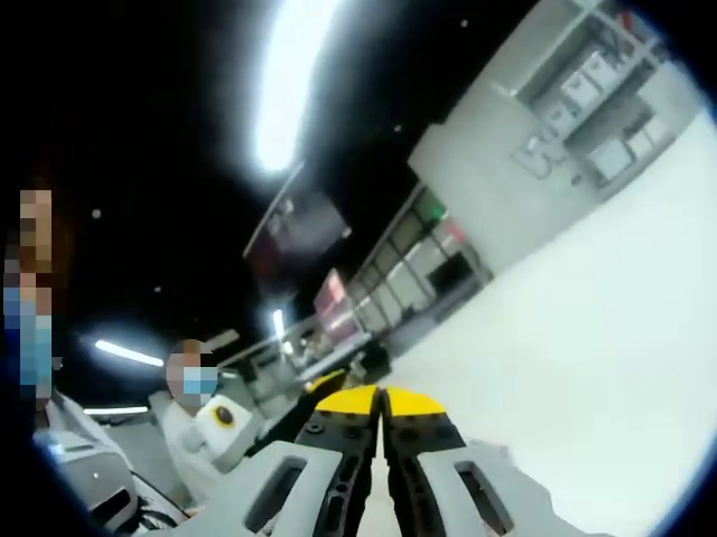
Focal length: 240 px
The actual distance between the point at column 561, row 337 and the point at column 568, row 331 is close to 11 millimeters.
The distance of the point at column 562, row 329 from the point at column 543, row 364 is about 62 millimeters.
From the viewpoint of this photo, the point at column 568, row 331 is 214 millimeters away.
